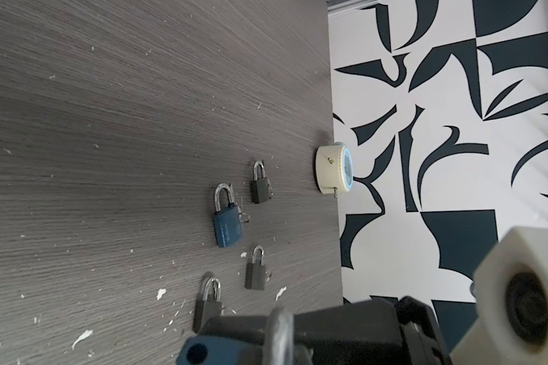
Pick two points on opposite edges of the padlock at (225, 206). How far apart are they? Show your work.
True size ≈ 6.6 cm
Endpoints: (223, 184), (230, 246)
Size in pixels = √((230 − 223)² + (246 − 184)²) = 62 px
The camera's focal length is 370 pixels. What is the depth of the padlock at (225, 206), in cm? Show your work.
Distance = focal length × true size / size in pixels = 370 × 6.6 / 62 = 39.4 cm
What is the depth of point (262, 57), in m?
0.534
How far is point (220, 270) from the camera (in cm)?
40.0
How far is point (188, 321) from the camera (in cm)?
35.0
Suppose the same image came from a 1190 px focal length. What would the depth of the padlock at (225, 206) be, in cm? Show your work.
Distance = focal length × true size / size in pixels = 1190 × 6.6 / 62 = 126.7 cm
